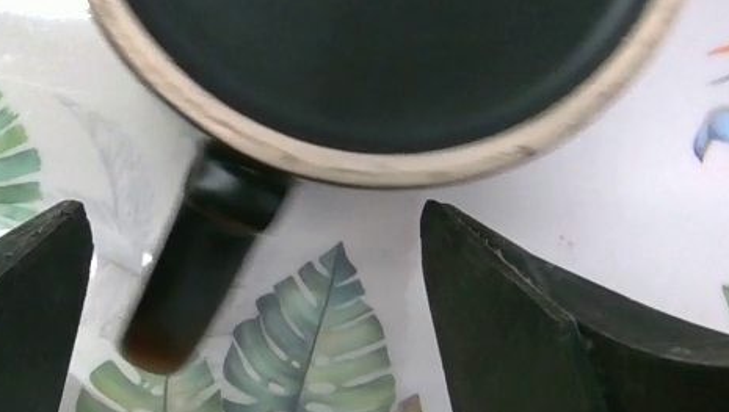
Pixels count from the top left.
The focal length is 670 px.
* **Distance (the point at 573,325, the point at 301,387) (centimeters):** 14.3
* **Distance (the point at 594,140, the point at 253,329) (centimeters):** 12.8
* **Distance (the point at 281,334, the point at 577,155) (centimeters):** 11.3
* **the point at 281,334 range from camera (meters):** 0.214
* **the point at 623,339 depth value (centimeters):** 8.3
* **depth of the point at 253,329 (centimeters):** 21.2
